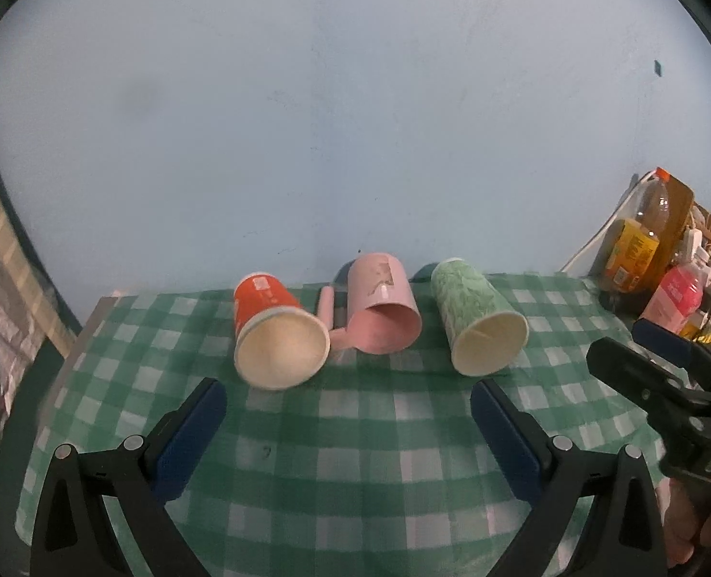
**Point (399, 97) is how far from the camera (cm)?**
Maybe 25.9 cm.

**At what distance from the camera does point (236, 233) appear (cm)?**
Around 33.4 cm.

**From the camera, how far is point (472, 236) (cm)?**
38.1 cm from the camera.

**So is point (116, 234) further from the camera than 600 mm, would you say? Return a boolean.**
false

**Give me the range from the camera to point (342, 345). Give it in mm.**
About 299 mm from the camera.

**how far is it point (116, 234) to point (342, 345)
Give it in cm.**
About 33.7 cm.

